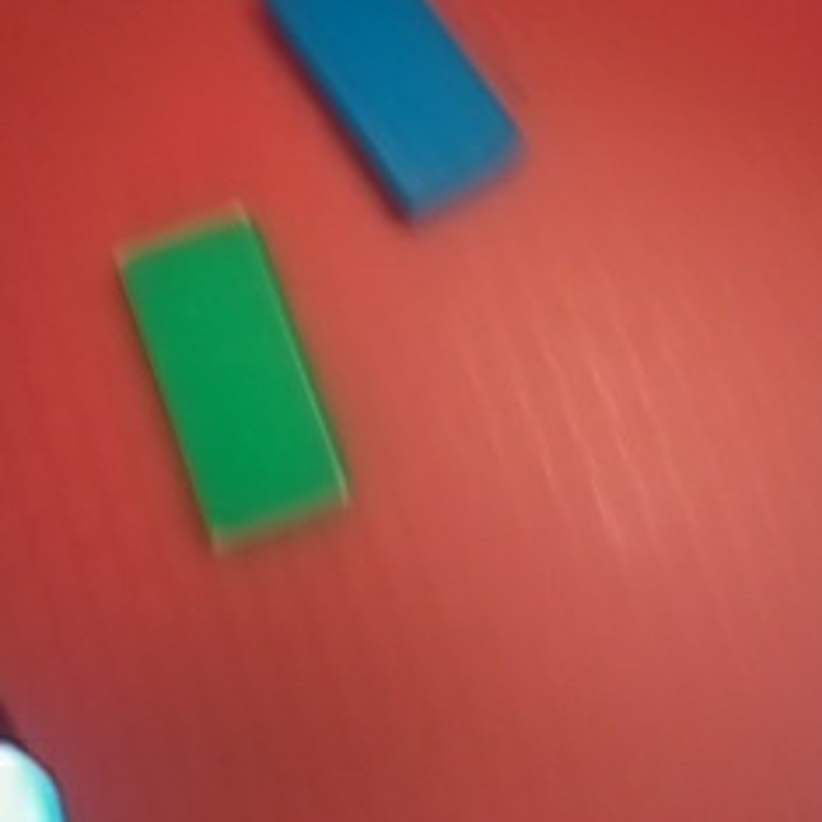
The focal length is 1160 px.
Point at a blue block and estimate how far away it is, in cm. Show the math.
Location: (431, 131)
Edge pixels: (332, 112), (449, 34)
Size in the image = sqrt((449 - 332)**2 + (112 - 34)**2) = 141 px
True size ~ 3.0 cm
Distance from the camera = focal length * true size / size in the image = 1160 * 3.0 / 141 = 24.7 cm
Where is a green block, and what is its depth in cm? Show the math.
Location: (222, 341)
Edge pixels: (181, 232), (285, 522)
Size in the image = sqrt((285 - 181)**2 + (522 - 232)**2) = 308 px
True size ~ 6.3 cm
Distance from the camera = focal length * true size / size in the image = 1160 * 6.3 / 308 = 23.7 cm
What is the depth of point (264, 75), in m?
0.256
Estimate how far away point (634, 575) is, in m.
0.244
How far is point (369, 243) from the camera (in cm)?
25.2
